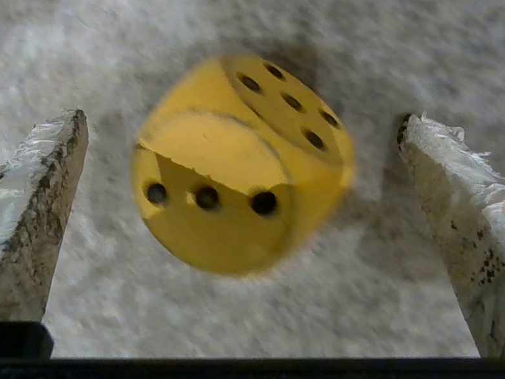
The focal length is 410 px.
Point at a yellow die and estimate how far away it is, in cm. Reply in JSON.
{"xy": [239, 164], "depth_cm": 9.5}
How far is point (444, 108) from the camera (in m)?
0.12
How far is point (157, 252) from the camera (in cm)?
17.8
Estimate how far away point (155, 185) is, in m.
0.11
